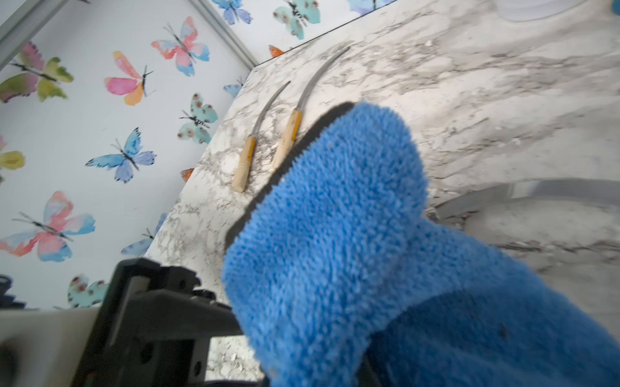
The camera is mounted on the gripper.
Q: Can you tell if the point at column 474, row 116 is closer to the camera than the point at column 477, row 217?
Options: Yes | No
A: No
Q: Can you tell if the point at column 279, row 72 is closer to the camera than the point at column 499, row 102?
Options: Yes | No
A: No
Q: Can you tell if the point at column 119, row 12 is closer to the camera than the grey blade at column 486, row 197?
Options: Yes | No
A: No
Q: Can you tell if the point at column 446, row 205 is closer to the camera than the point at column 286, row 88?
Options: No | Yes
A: Yes
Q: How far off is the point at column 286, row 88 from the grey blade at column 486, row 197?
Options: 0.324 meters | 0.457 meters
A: 0.457 meters
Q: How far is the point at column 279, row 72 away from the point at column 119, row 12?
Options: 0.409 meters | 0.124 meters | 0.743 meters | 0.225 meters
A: 0.409 meters
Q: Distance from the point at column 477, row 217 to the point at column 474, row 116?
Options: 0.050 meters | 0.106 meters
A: 0.106 meters
